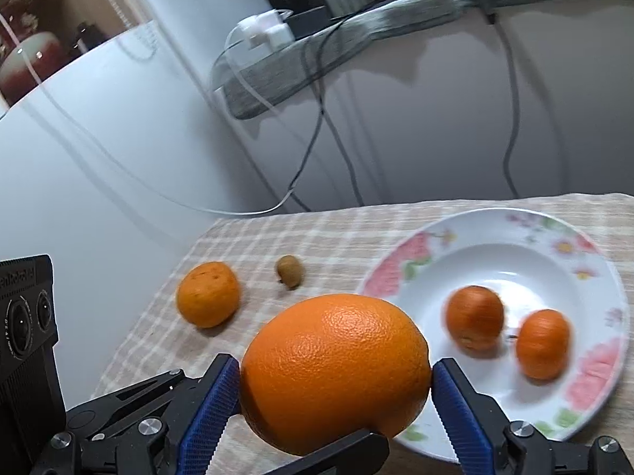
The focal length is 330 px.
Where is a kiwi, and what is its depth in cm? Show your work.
Position in the image: (290, 271)
Edge pixels: (280, 257), (299, 286)
Size in the image = √((299 − 280)² + (286 − 257)²) = 35 px
True size ≈ 3.4 cm
Depth = focal length × true size ÷ size in the image = 330 × 3.4 ÷ 35 = 32.1 cm
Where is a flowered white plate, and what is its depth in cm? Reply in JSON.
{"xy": [598, 367], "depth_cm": 12.2}
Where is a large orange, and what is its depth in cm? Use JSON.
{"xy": [335, 361], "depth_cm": 10.0}
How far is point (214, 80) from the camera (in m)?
0.511
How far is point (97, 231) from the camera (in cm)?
39.7
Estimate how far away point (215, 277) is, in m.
0.324
